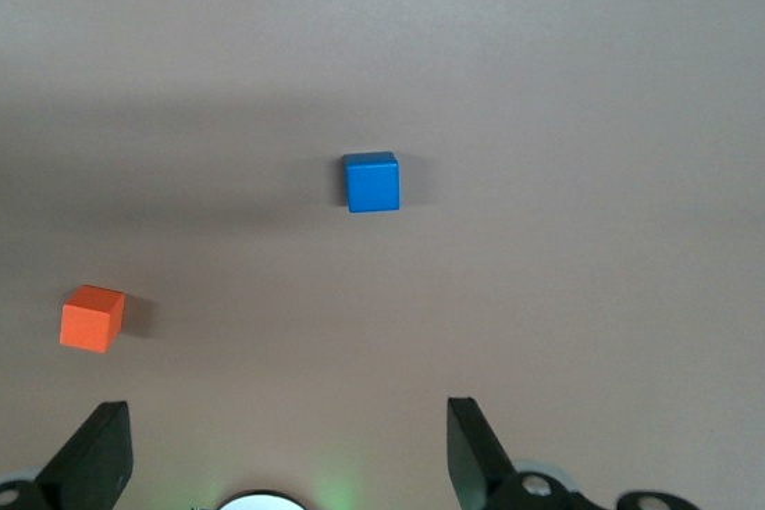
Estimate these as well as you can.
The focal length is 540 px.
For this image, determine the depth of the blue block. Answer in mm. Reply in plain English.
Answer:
The camera sees the blue block at a depth of 515 millimetres.
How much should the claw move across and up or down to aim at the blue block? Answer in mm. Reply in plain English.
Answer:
Relative to where the gripper currently aims, the blue block lies 59 millimetres to the right and 57 millimetres up.
